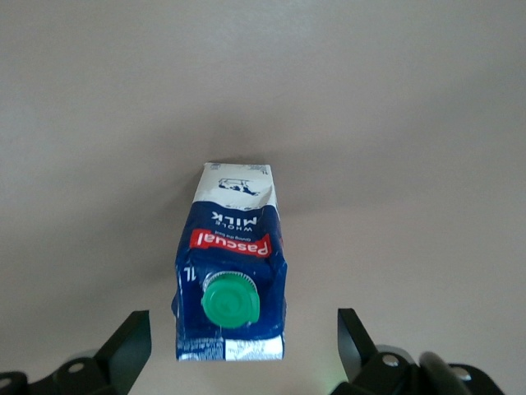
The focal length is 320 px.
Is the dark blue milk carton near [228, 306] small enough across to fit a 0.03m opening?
no
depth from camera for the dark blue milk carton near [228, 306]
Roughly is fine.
0.19m
